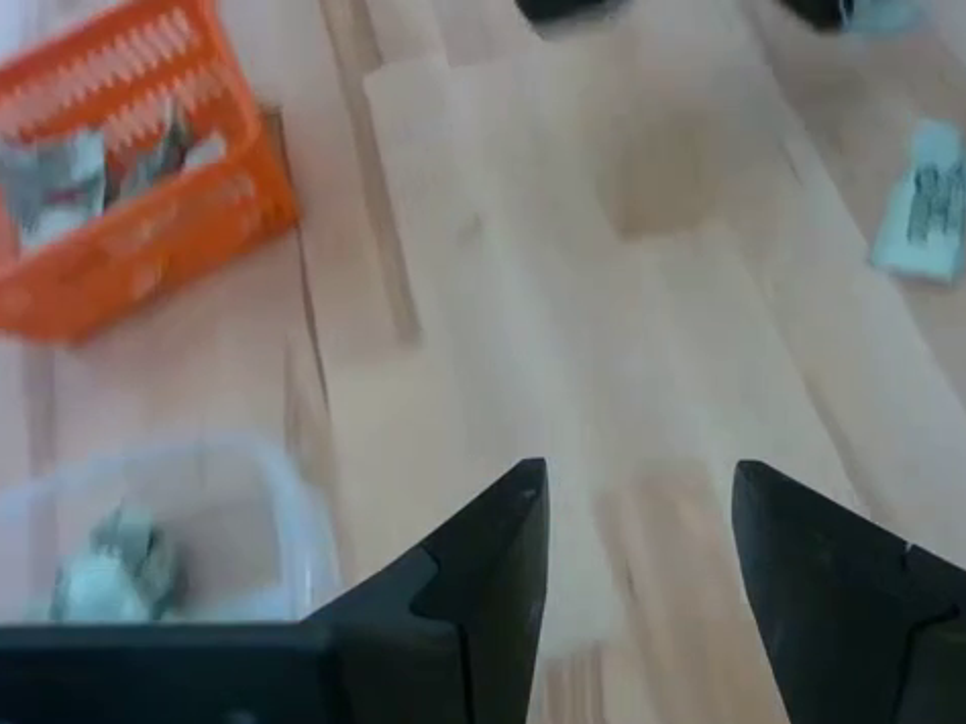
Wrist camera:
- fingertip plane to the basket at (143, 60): 23 centimeters
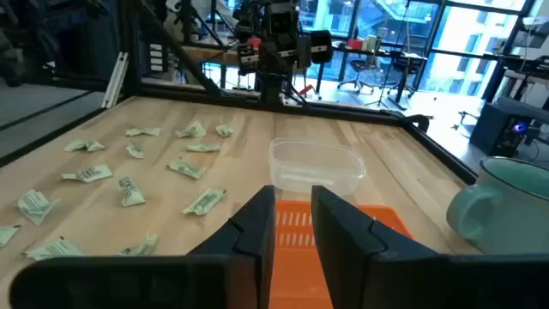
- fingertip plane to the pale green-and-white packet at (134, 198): 20 centimeters
